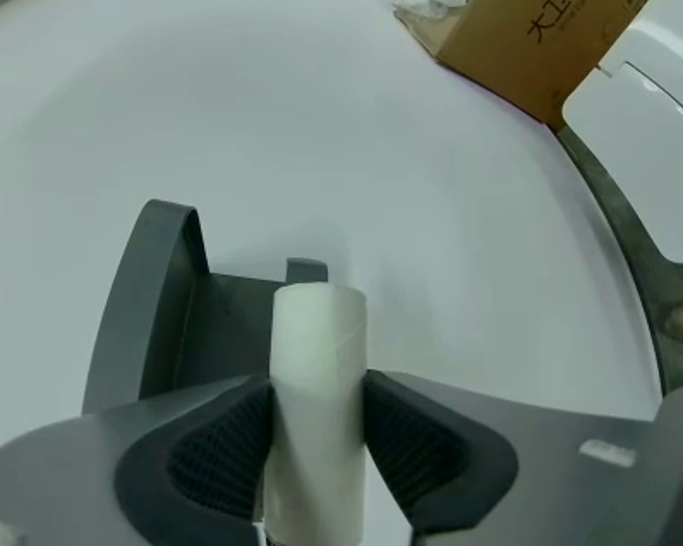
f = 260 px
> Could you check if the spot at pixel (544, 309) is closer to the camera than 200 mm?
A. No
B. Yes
A.
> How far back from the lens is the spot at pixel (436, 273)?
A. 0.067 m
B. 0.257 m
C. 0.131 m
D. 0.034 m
B.
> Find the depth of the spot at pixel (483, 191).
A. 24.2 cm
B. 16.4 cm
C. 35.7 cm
C.
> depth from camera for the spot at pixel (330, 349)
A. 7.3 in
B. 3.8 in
B.
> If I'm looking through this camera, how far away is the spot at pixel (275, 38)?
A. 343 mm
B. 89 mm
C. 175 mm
A.
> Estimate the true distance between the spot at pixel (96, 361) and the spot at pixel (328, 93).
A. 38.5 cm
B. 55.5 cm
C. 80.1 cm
A.
